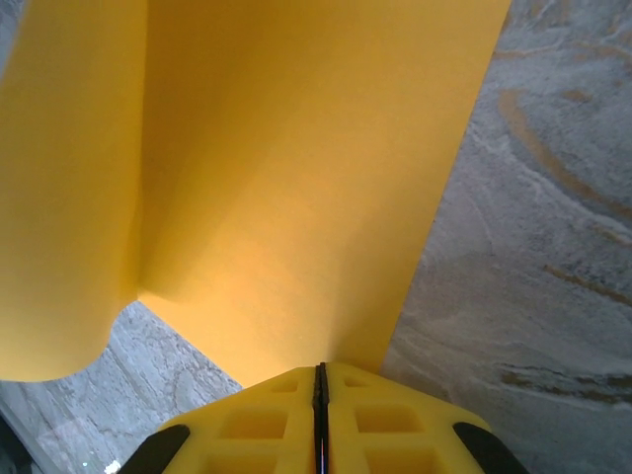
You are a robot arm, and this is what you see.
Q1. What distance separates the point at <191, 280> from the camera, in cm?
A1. 12.3

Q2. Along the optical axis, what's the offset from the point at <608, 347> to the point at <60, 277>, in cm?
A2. 4.3

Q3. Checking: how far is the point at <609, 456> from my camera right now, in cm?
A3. 6.4

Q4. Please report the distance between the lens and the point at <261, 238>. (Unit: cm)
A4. 10.1

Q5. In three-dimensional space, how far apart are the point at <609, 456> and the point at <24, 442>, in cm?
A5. 37.8

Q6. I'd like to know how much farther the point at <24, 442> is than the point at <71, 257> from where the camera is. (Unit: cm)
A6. 18.9

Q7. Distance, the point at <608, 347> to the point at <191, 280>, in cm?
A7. 10.7

